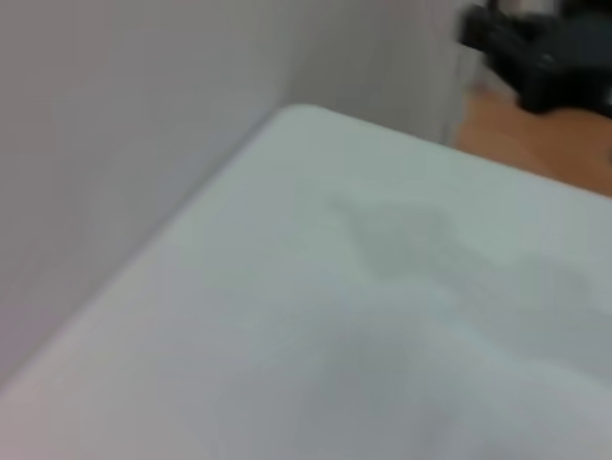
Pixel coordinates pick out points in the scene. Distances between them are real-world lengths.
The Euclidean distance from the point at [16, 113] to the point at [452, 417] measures 28 centimetres.
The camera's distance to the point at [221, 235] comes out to 60 centimetres.
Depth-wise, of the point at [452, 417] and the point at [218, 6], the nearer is the point at [452, 417].
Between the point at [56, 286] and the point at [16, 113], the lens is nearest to the point at [16, 113].
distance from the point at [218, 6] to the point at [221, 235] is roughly 15 centimetres
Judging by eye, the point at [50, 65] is 43 centimetres from the camera.
